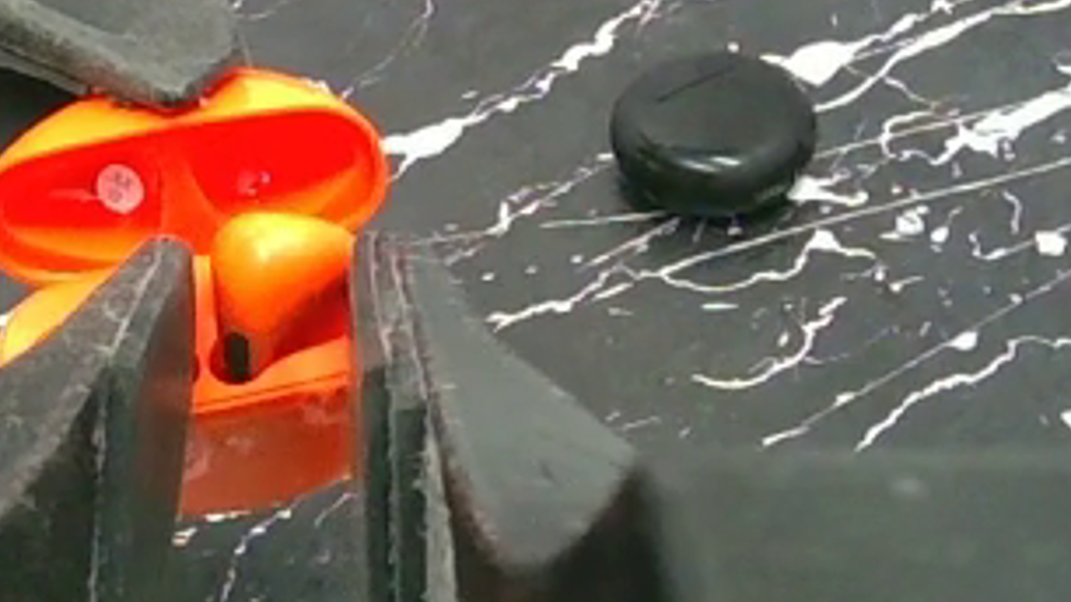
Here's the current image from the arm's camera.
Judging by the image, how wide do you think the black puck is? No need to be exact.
0.05 metres
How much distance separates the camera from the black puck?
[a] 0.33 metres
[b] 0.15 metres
[a]
